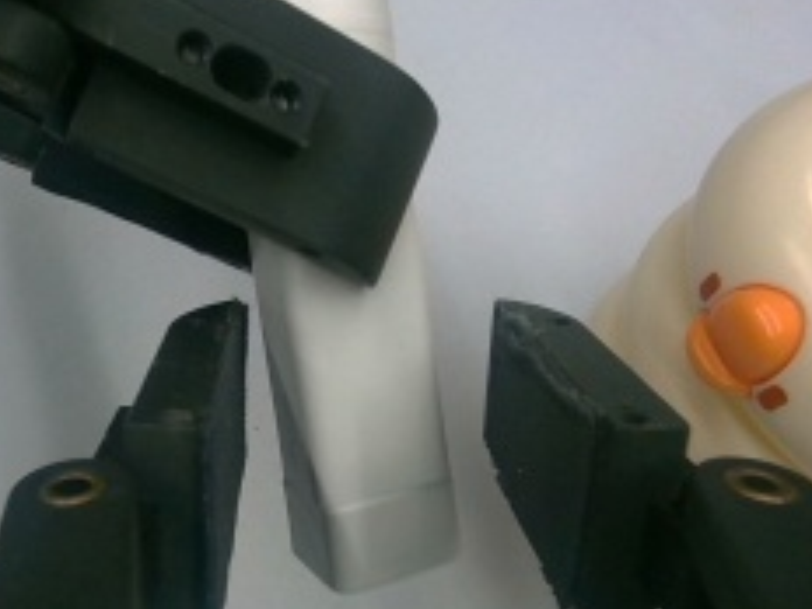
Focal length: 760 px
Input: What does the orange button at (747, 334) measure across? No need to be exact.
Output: ~2 centimeters
